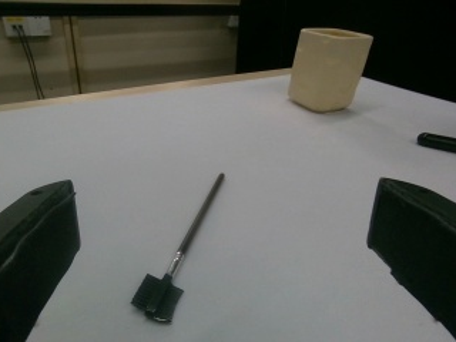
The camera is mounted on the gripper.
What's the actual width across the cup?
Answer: About 9.6 cm, judging by the image.
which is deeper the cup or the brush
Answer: I'd go with the cup.
